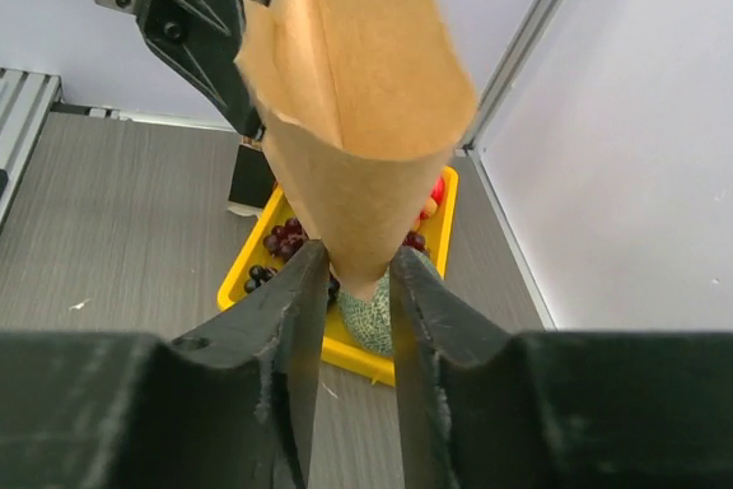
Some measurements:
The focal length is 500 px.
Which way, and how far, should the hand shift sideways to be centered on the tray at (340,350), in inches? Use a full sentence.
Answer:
To be in line with the tray, the fingertips should slide 1.0 in to the left.
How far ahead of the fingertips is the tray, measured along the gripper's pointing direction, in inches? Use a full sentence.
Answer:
The along-axis distance from the fingertips to the tray works out to 5.2 in.
